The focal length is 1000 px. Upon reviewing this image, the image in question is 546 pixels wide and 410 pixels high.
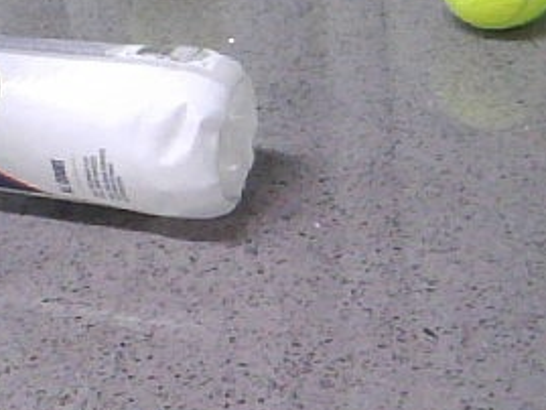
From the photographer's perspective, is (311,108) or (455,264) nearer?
(455,264)

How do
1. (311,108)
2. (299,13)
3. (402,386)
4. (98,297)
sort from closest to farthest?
1. (402,386)
2. (98,297)
3. (311,108)
4. (299,13)

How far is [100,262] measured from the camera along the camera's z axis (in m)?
0.43

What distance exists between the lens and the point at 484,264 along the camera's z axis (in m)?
0.42

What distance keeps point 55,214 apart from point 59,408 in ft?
0.41

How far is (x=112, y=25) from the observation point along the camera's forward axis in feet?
2.06

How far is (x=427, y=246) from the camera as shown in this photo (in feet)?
1.41

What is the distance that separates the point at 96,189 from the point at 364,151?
0.14 metres

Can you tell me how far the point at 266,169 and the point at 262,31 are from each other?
0.15 metres

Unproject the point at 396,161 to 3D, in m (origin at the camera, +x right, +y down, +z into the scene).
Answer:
(0.058, -0.021, 0.487)

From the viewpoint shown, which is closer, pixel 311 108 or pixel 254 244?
pixel 254 244

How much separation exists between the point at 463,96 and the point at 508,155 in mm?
61

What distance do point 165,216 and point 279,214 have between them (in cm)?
5.2

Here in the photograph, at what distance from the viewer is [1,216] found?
0.46 meters

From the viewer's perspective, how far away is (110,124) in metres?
0.42

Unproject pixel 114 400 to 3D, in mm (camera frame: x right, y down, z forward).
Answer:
(-58, 72, 361)

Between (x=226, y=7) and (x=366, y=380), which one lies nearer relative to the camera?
(x=366, y=380)

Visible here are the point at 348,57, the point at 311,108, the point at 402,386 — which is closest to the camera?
the point at 402,386

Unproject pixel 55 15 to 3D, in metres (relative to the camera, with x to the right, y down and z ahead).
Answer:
(-0.143, -0.125, 0.649)

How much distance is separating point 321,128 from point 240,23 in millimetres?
136

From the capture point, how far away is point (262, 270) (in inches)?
16.55

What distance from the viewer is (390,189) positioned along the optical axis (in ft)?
1.53

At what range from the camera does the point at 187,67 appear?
421mm
